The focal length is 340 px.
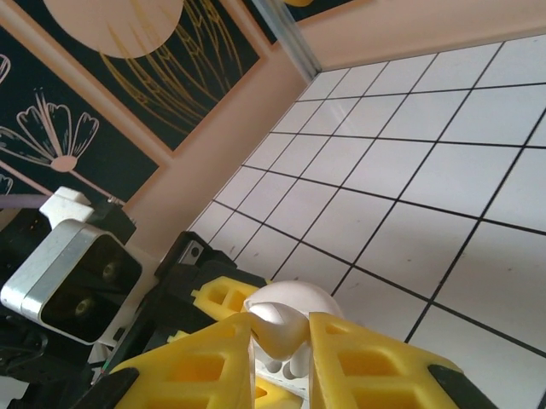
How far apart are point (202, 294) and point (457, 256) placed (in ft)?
0.871

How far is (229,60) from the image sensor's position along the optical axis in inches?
29.88

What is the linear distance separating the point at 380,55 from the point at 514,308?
23.19 inches

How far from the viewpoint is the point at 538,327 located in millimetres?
255

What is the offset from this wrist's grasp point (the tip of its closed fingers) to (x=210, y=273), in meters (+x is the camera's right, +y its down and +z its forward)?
(-0.035, 0.001, 0.087)

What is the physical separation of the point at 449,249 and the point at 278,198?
0.300 meters

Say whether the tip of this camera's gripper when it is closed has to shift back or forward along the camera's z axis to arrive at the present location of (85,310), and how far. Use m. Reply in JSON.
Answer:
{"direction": "forward", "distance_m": 0.047}

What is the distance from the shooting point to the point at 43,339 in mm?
245

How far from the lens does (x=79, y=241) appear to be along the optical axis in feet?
0.443

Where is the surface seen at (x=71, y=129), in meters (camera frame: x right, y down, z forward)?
(-0.374, -0.147, 0.620)

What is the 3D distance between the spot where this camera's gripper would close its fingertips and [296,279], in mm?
347

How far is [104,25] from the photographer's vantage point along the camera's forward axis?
61.8 centimetres

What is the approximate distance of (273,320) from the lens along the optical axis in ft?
0.283

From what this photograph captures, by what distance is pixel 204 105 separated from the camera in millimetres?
747

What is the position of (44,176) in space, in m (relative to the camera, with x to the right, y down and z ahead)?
(-0.418, -0.057, 0.612)

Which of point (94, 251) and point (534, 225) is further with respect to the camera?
point (534, 225)

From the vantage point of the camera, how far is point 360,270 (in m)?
0.384

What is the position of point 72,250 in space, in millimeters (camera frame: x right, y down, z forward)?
(-80, 17, 133)

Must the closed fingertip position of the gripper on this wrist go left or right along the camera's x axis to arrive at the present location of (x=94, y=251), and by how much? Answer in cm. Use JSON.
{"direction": "left", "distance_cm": 7.5}

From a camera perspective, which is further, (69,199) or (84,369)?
(84,369)

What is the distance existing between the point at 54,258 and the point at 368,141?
47.4 centimetres

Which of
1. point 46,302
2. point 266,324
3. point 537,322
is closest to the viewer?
point 266,324

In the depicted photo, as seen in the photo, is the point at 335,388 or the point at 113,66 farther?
the point at 113,66

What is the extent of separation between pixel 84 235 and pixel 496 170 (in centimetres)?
39.1

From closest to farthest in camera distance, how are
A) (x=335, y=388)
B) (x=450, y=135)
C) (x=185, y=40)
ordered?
(x=335, y=388)
(x=450, y=135)
(x=185, y=40)

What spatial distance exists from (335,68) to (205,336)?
0.805 metres

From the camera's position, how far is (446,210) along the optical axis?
1.200ft
